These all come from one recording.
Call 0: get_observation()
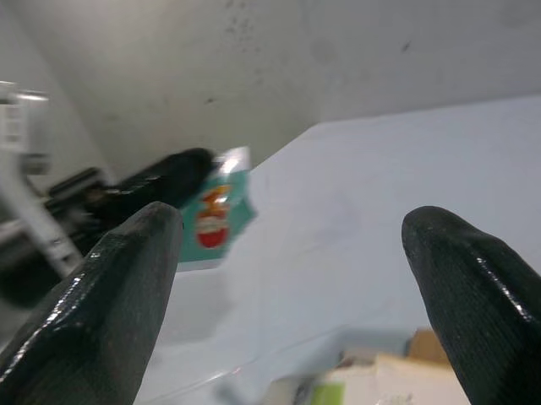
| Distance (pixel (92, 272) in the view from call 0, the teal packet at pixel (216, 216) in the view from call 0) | 14.6 cm. |
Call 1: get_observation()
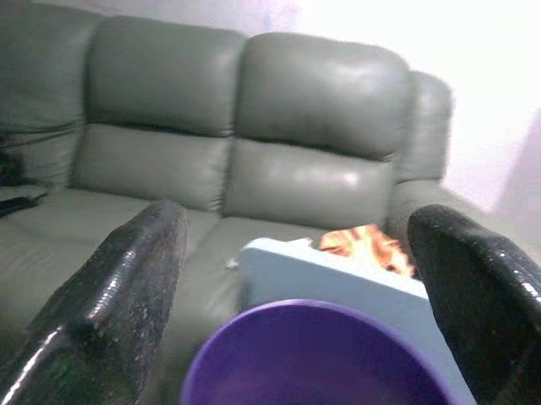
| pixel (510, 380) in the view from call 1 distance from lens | 6.2 cm. |
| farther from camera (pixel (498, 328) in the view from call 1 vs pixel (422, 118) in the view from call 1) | Pixel (422, 118) in the view from call 1. |
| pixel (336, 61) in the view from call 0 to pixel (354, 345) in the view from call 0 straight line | 69.9 cm. |
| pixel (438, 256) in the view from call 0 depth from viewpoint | 8.1 cm. |
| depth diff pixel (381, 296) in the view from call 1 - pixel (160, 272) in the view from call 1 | 37.4 cm. |
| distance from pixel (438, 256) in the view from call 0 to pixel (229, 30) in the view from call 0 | 88.4 cm. |
